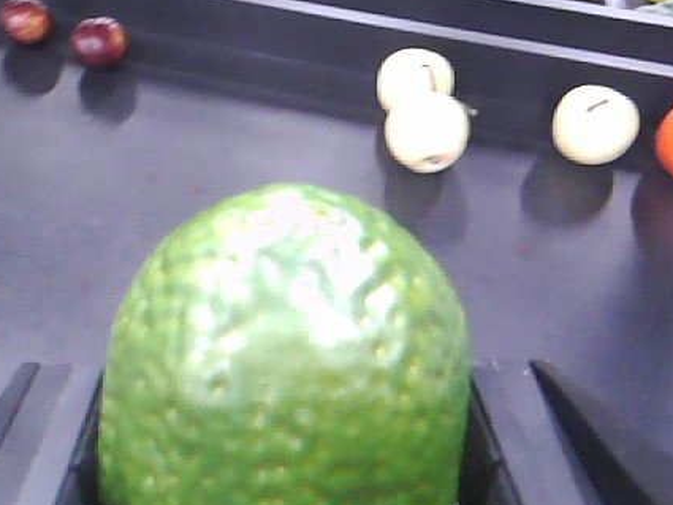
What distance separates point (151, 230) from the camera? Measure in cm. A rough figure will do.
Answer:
Maybe 73cm.
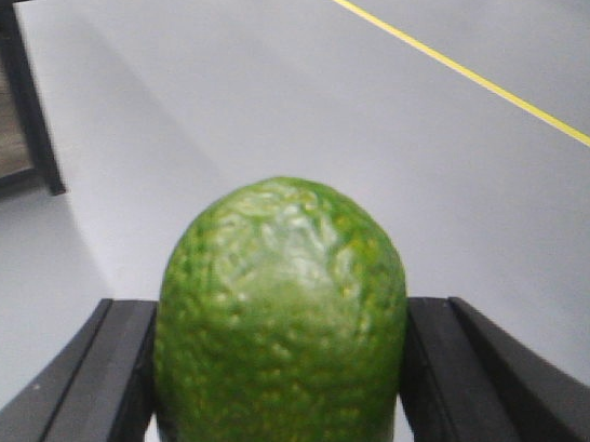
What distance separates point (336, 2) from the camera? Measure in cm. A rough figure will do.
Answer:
Maybe 302cm.
